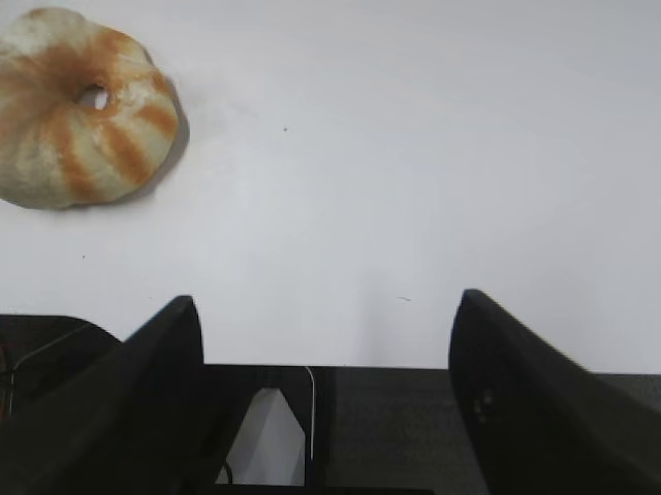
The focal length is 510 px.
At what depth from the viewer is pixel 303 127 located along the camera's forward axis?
0.270m

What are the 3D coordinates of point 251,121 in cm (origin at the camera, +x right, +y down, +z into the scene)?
(-4.3, -5.8, 27.1)

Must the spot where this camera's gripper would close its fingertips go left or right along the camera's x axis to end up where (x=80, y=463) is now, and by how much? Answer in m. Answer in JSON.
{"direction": "left", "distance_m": 0.030}

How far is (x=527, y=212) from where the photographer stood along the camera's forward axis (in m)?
0.263

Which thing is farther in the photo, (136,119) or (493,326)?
(136,119)

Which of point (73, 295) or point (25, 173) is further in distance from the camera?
point (73, 295)

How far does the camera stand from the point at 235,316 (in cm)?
26.4

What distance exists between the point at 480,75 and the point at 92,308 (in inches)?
9.33

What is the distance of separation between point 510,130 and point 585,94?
0.042 meters

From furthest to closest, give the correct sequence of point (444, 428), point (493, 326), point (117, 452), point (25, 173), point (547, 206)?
point (444, 428) → point (547, 206) → point (25, 173) → point (493, 326) → point (117, 452)

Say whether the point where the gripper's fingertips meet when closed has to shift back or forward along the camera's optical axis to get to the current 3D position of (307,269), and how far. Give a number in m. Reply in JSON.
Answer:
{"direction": "forward", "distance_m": 0.144}

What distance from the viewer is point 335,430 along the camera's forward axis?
0.982 metres

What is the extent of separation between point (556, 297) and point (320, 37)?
0.183m

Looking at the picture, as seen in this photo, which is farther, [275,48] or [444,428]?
[444,428]

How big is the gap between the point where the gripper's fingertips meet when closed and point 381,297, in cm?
14.4

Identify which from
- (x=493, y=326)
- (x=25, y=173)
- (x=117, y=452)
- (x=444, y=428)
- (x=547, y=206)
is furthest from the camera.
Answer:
(x=444, y=428)

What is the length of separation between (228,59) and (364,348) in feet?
0.554

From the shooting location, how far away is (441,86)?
26.8cm

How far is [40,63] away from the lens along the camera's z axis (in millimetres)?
241

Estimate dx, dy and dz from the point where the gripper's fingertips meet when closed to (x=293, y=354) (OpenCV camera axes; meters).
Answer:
(-0.019, 0.039, 0.140)

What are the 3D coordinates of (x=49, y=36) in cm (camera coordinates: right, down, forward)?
(-13.5, -9.1, 24.3)

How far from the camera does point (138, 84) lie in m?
0.249

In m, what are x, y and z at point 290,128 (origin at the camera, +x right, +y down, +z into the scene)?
(-0.022, -0.054, 0.270)

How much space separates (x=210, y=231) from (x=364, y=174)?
0.087 meters

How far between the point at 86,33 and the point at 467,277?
22.6cm

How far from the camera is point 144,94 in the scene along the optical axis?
0.809ft

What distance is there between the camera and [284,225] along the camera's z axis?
26.7 centimetres
